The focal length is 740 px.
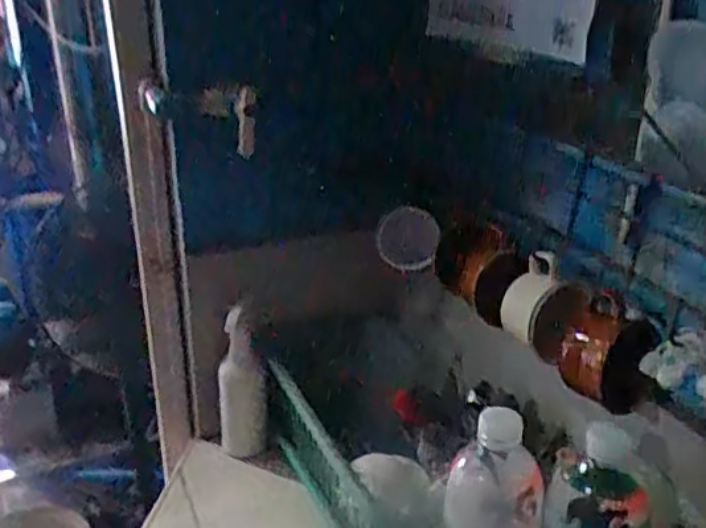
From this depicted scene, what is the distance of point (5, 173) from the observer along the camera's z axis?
6.286 feet

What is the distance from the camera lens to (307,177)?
89.6 cm

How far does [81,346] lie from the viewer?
6.027ft

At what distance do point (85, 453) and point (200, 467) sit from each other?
88.5cm

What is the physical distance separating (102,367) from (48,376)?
20.5cm

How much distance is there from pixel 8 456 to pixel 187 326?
3.644 ft

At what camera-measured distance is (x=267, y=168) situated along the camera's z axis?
0.924 metres

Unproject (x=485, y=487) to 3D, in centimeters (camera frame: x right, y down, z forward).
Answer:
(12.9, 21.7, 71.8)

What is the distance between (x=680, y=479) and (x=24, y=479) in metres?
1.669

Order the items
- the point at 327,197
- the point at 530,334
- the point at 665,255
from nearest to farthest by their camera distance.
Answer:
the point at 665,255, the point at 530,334, the point at 327,197

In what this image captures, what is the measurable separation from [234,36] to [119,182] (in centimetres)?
108.2

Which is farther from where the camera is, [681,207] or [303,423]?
[303,423]

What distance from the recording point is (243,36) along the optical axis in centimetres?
82.5

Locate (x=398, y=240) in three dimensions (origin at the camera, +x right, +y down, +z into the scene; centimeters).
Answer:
(5.2, -2.7, 85.3)

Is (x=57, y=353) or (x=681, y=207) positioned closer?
(x=681, y=207)

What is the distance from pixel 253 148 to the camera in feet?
2.967

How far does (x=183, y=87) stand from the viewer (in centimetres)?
92.4

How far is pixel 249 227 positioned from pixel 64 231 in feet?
3.585

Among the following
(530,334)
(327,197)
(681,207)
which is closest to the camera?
(681,207)

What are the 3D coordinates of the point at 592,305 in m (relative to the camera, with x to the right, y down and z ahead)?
(0.220, 0.038, 0.681)

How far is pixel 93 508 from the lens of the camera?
5.964 ft

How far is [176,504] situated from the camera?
1.055 meters

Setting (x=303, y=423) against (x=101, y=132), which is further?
(x=101, y=132)
